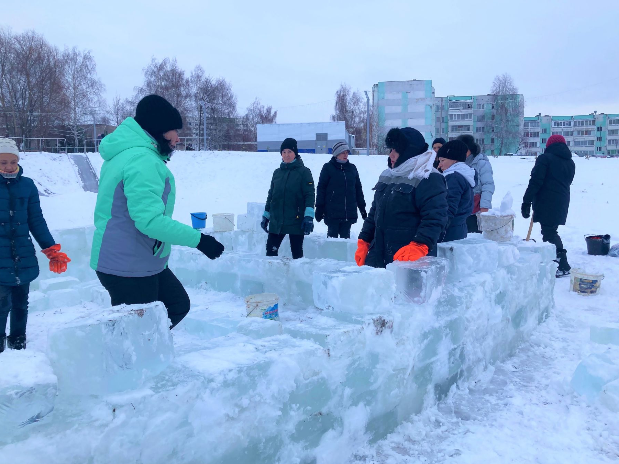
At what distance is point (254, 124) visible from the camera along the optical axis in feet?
159

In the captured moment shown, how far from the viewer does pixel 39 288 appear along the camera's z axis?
16.2 feet

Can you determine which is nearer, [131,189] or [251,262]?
[131,189]

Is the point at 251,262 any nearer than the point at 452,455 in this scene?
No

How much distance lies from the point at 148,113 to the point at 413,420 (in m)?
2.09

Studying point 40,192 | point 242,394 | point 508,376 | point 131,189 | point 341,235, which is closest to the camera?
point 242,394

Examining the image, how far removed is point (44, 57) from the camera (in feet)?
83.8

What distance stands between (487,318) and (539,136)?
7708cm

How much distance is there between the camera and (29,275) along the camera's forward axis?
3185mm

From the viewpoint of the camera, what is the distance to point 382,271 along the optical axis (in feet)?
7.88

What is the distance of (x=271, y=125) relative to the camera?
2999 cm

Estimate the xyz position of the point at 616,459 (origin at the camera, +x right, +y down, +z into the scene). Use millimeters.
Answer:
(1440, 1069, 2142)

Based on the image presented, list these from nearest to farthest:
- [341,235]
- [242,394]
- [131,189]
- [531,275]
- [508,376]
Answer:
[242,394] → [131,189] → [508,376] → [531,275] → [341,235]

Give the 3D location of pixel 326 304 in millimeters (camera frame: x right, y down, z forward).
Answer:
(89, 382, 2418)

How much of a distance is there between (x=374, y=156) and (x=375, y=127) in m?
22.4

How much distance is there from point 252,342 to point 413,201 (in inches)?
56.7

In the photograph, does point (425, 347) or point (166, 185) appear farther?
point (425, 347)

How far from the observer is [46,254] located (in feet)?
11.2

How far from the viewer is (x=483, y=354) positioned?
10.3ft

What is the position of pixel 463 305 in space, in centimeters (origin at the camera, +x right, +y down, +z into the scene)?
(98, 47, 290)

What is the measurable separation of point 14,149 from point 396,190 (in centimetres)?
261

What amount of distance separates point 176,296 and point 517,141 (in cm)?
5187

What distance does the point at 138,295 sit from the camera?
220 centimetres
